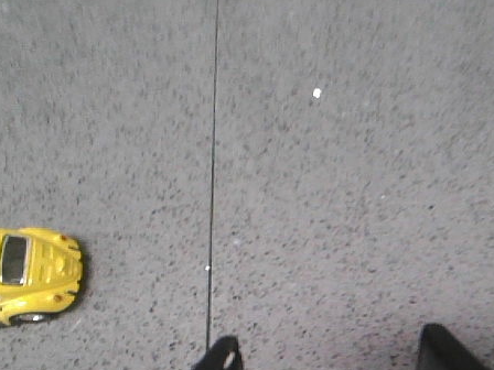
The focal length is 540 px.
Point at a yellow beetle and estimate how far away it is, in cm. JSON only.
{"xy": [28, 268], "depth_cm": 26.0}
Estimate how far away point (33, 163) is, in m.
0.321
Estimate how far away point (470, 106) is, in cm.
32.3
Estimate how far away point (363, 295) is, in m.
0.271
